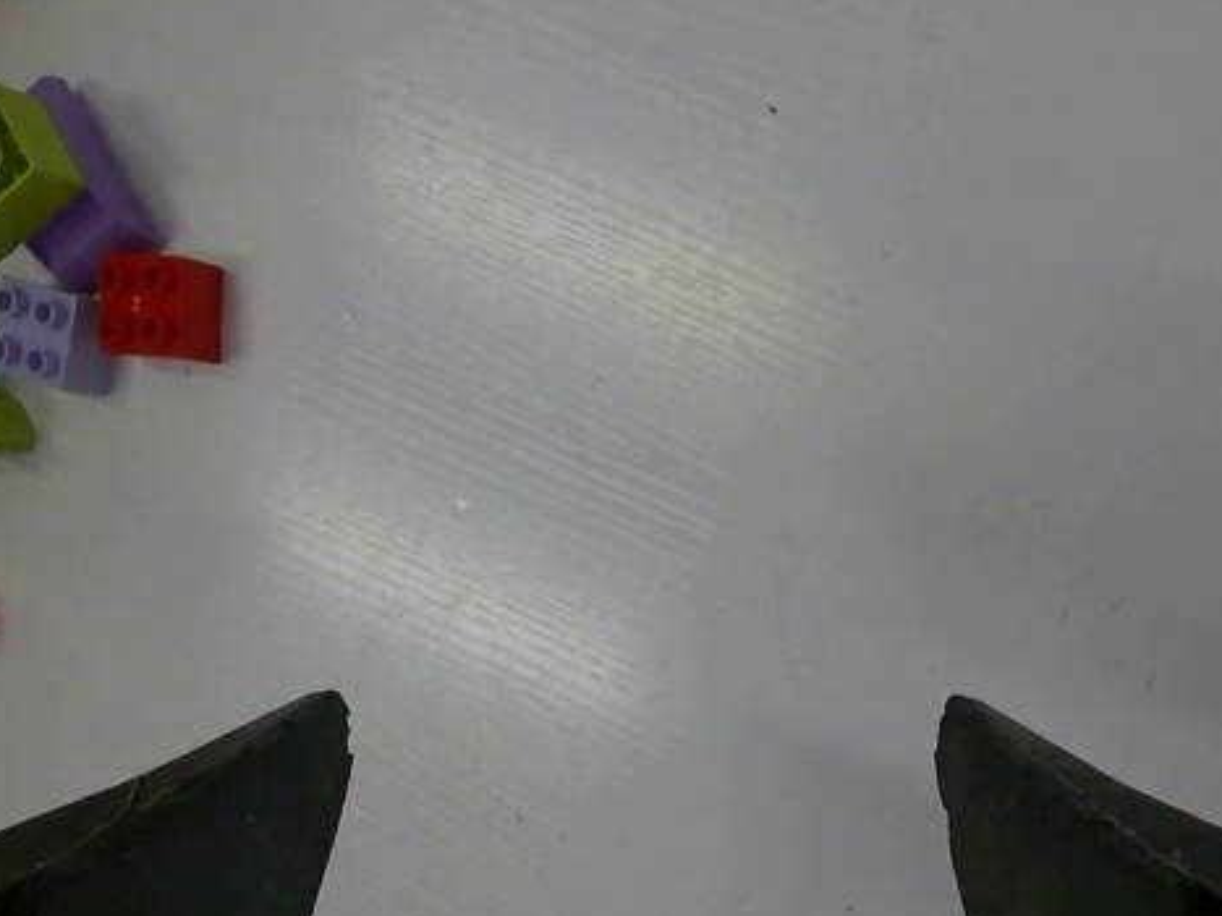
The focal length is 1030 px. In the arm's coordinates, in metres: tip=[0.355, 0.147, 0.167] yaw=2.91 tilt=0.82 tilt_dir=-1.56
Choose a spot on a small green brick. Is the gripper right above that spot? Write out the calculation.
Small green brick: at (1, 171)
Where the gripper would land: (798, 611)
Gap right in the image ≈ -0.231 m
Gap up in the image ≈ 0.130 m
Image right, in the arm's axes = (cos(yaw), sin(yaw)) = (cos(2.91), sin(2.91)) = (-0.973, 0.230)
Image up, in the arm's axes = (-sin(yaw), cos(yaw)) = (-0.230, -0.973)
Move = gap right × image right + gap up × image up = -0.231 × (-0.973, 0.230) + 0.130 × (-0.230, -0.973) = (0.195, -0.180) m
Goal = tip + move = (0.355, 0.147) + (0.195, -0.180) = (0.550, -0.033) m
Distance to move = √(0.195² + (-0.180)²) = 0.265 m
Lined up (within 0.02 m)? 0.265 ≥ 0.02, so no
